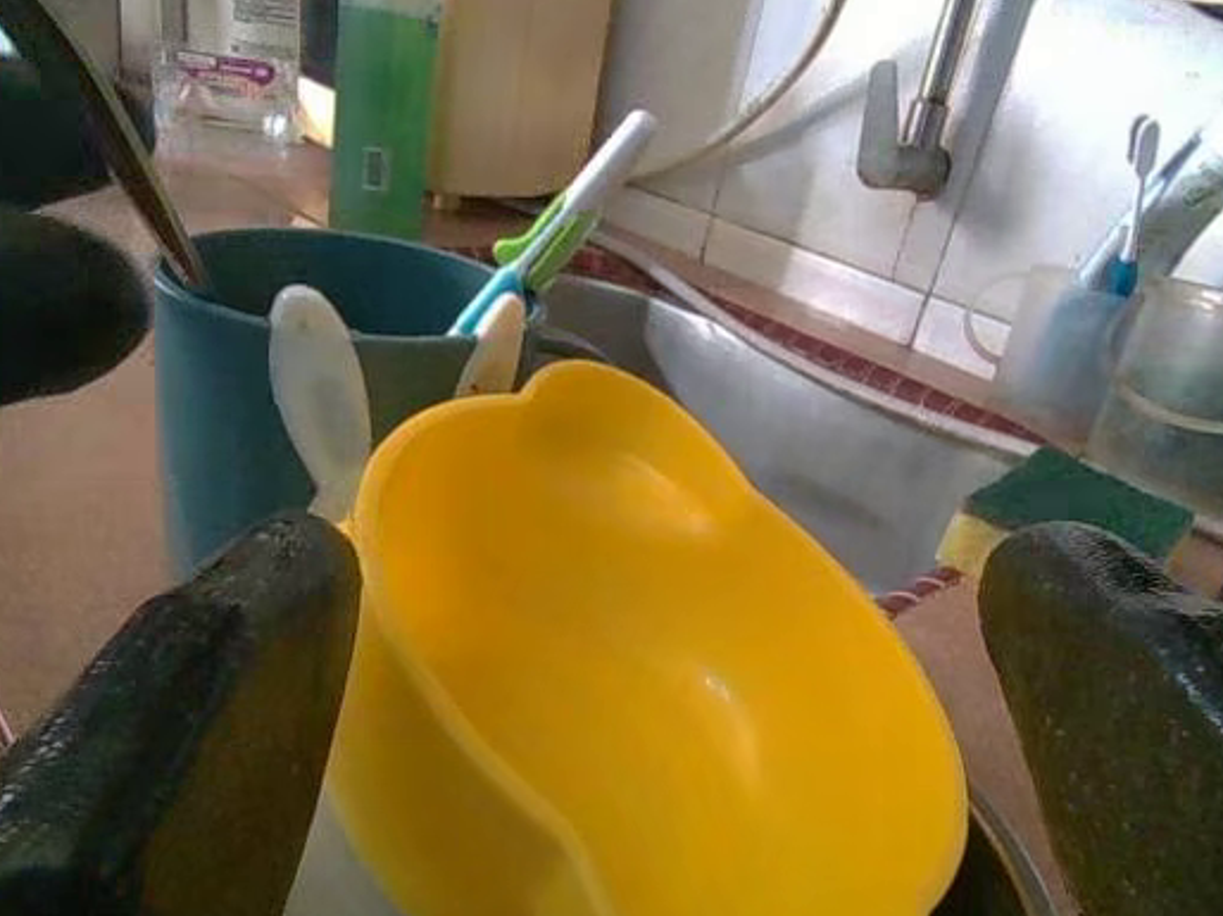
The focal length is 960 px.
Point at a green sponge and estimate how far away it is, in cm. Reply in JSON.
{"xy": [1052, 488], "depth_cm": 38.4}
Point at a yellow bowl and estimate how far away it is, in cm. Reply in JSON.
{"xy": [731, 869], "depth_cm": 16.0}
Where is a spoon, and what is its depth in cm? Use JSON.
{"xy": [312, 358], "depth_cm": 17.5}
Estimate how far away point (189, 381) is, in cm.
19.3
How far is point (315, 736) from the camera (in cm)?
8.5
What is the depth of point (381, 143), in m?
0.60
